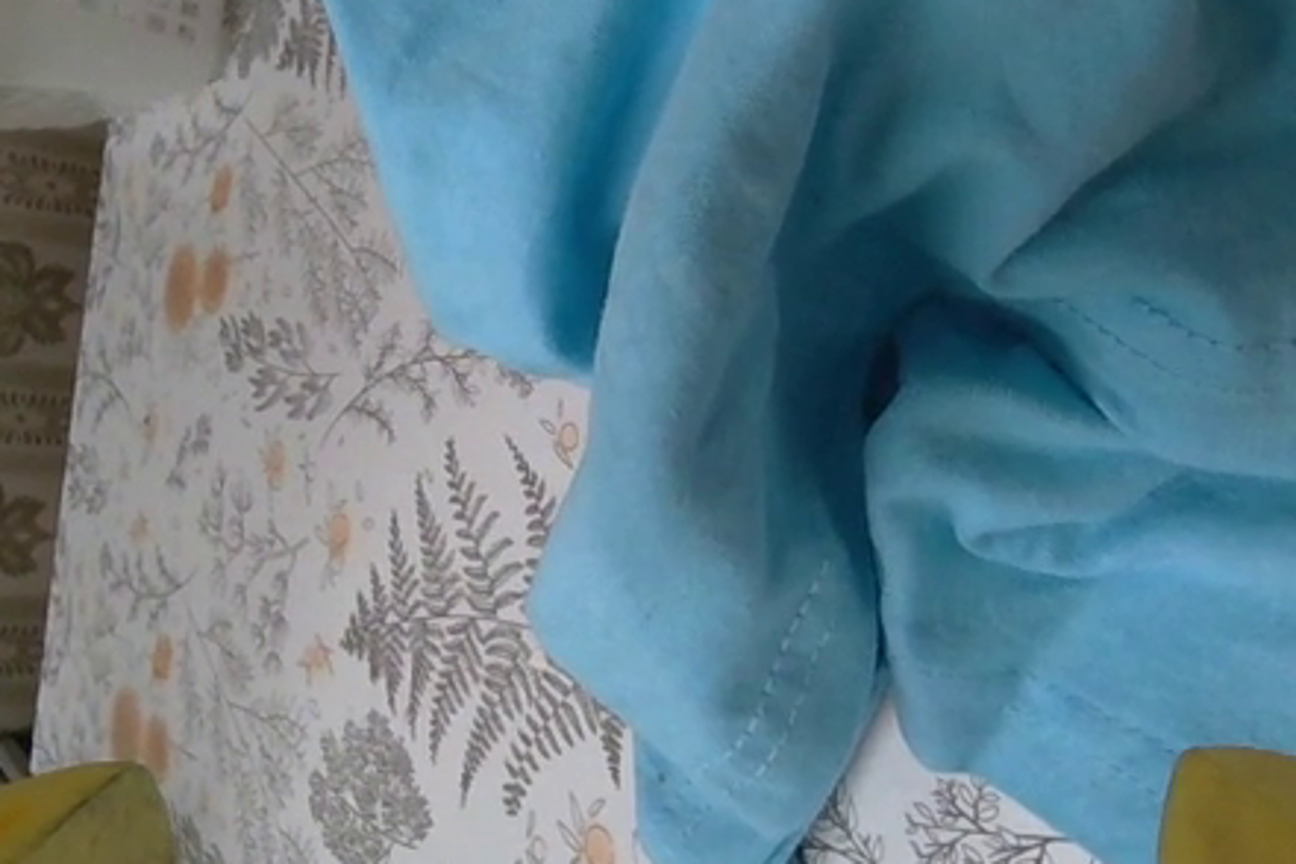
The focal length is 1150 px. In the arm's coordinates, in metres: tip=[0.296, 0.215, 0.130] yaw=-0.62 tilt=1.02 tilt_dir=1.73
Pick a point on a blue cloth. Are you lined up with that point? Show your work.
Blue cloth: at (1065, 42)
Spot straight below the gripper: (1243, 713)
Offset right in the picture ≈ 0.016 m, ignoring height (the point only appears left of the landing spot because of the viewpoint)
Offset up in the picture ≈ 0.078 m
Picture right, in the arm's axes = (cos(yaw), sin(yaw)) = (cos(-0.62), sin(-0.62)) = (0.814, -0.581)
Picture up, in the arm's axes = (-sin(yaw), cos(yaw)) = (0.581, 0.814)
Move = offset right × picture right + offset up × picture up = 0.016 × (0.814, -0.581) + 0.078 × (0.581, 0.814) = (0.058, 0.054) m
Target = tip + move = (0.296, 0.215) + (0.058, 0.054) = (0.354, 0.269) m
Distance to move = √(0.058² + 0.054²) = 0.079 m
Lined up (within 0.02 m)? 0.079 ≥ 0.02, so no
